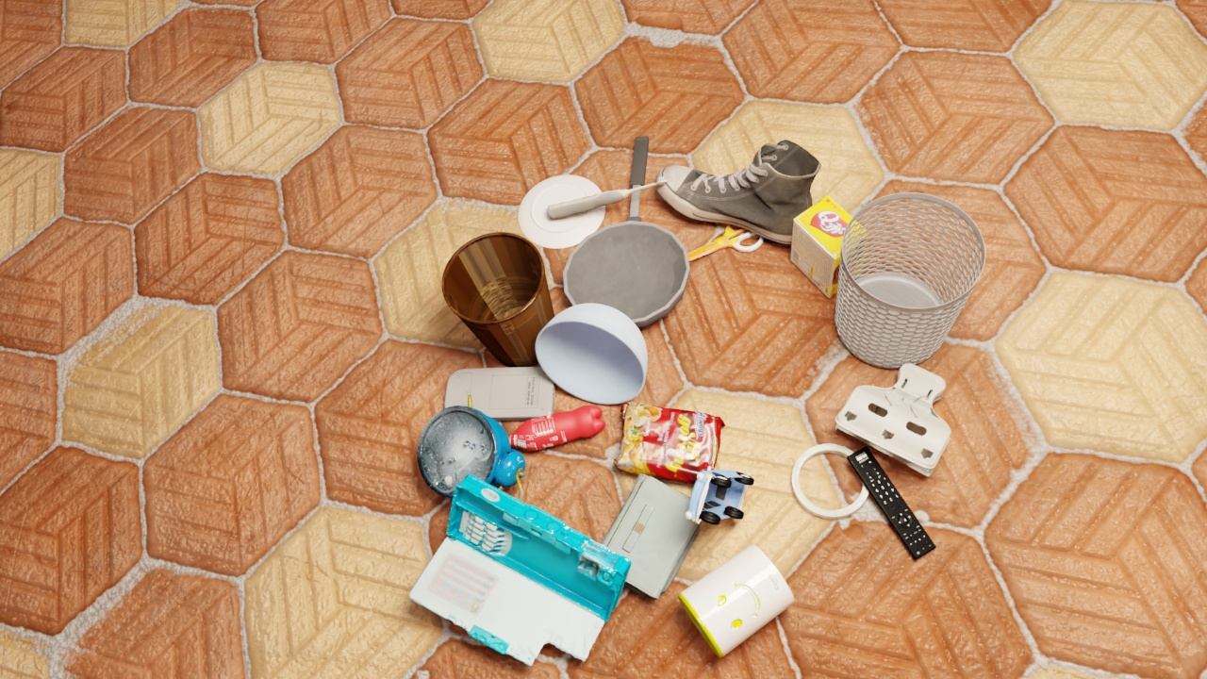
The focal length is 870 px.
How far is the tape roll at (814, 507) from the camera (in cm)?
106.0
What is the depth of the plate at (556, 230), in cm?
130.9
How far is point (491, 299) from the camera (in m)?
1.087
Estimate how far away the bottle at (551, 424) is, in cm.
113.3
